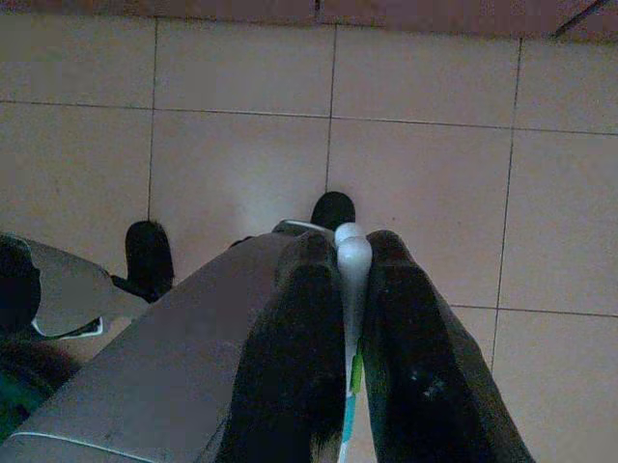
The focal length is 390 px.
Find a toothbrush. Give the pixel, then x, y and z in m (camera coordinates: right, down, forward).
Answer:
[351,258], at (0.009, 0.007, 0.082)

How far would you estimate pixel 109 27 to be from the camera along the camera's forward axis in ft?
2.071

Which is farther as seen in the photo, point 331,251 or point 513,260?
point 513,260

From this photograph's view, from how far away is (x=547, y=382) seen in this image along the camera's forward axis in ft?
2.176

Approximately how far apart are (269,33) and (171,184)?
0.966 feet

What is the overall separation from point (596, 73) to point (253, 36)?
0.551 metres

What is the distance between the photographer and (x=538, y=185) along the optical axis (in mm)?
637

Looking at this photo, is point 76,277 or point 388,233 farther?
point 76,277

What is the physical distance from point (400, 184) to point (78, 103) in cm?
55.0

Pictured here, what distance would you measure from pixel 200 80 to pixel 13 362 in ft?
1.777

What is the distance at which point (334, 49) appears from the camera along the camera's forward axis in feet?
2.046

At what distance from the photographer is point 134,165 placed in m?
0.650

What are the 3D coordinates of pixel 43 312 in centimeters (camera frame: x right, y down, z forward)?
(-24.1, 8.0, 35.2)

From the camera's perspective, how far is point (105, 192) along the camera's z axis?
65.6cm

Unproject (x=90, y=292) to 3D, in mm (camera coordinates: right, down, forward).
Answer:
(-240, 75, 425)

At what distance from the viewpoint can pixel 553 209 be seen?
0.640m

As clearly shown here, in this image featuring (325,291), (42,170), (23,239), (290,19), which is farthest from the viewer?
(42,170)

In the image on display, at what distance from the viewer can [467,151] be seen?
0.634m
